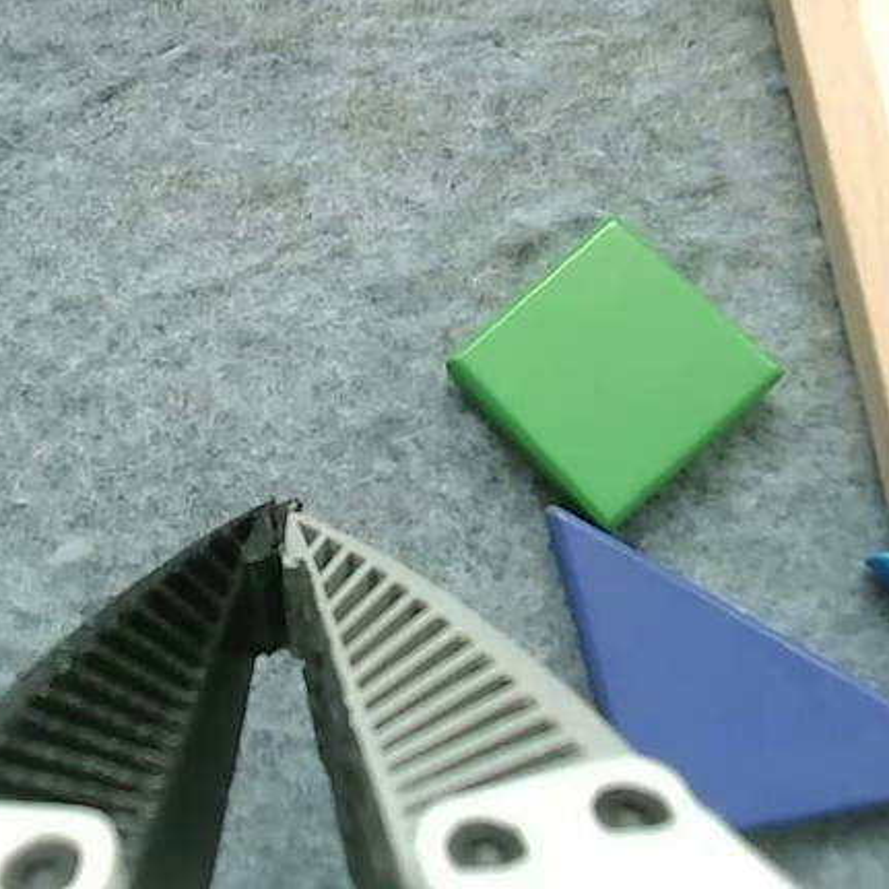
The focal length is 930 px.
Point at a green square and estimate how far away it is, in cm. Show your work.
Pixel: (617, 370)
Edges: (525, 455), (695, 289)
Span in pixels = √((695 - 525)² + (455 - 289)²) = 238 px
True span ≈ 3.5 cm
Depth = focal length × true span / span in pixels = 930 × 3.5 / 238 = 13.7 cm
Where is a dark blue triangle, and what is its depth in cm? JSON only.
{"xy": [722, 696], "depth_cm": 12.4}
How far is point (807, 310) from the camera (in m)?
0.14
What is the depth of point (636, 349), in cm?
13.7
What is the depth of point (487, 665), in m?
0.09
